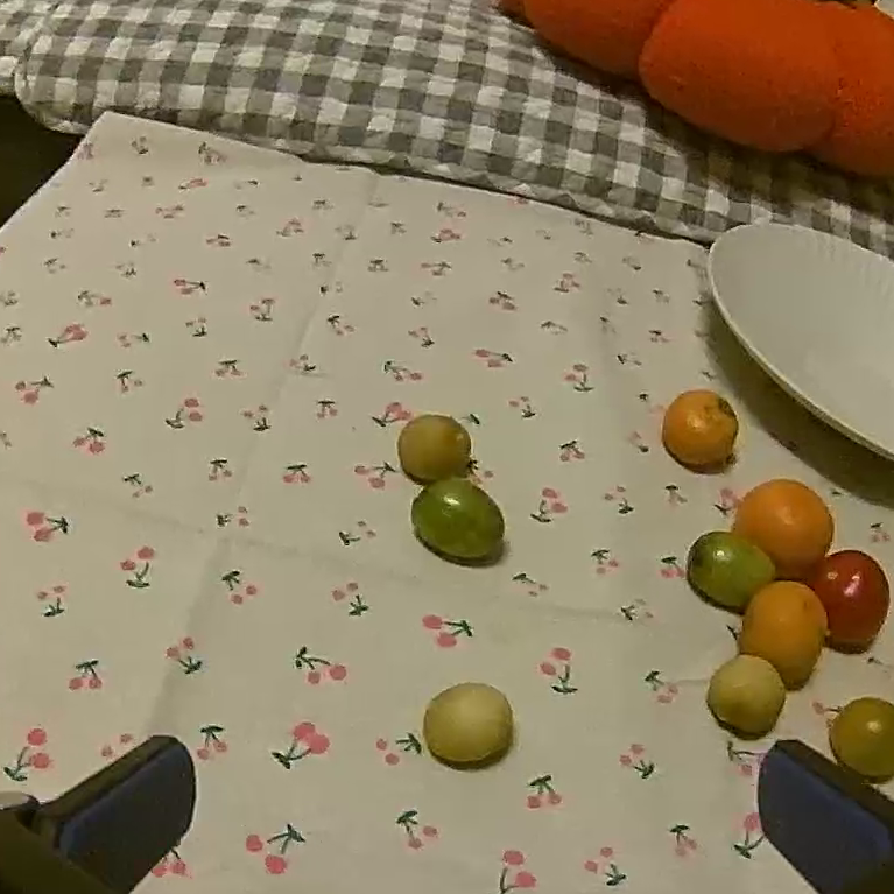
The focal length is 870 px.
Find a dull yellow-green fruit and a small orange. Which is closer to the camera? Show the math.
Dull yellow-green fruit: pixel (744, 692), depth: about 28.7 cm
Small orange: pixel (698, 424), depth: about 37.0 cm
Compare the depths: 28.7 < 37.0
Closer: dull yellow-green fruit
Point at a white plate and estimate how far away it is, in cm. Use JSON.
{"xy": [886, 360], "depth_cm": 47.6}
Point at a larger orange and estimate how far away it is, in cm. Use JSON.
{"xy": [782, 519], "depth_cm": 33.6}
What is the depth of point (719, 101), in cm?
46.6
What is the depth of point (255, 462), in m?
0.331
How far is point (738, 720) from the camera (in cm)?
29.0
